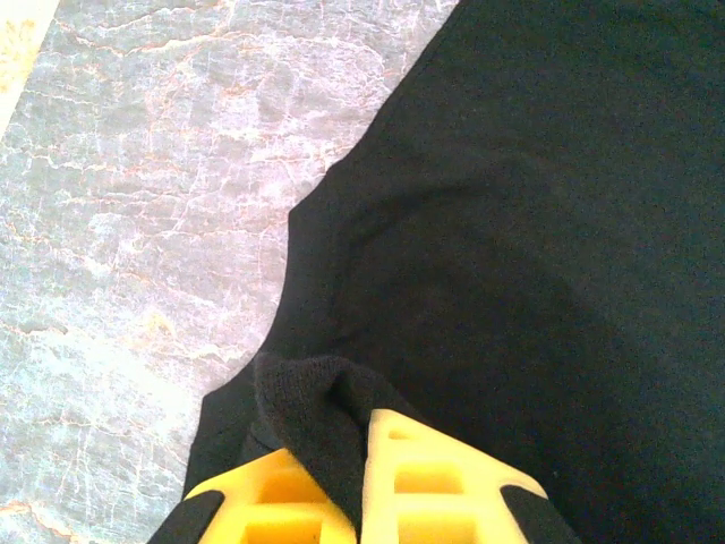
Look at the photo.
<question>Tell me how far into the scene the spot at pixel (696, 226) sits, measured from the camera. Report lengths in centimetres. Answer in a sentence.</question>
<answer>The spot at pixel (696, 226) sits about 20 cm away.</answer>
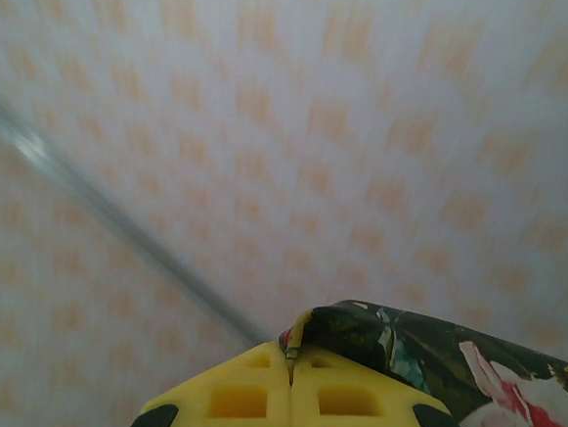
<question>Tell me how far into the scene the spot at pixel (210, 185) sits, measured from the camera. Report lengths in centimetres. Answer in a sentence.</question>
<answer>The spot at pixel (210, 185) sits about 60 cm away.</answer>
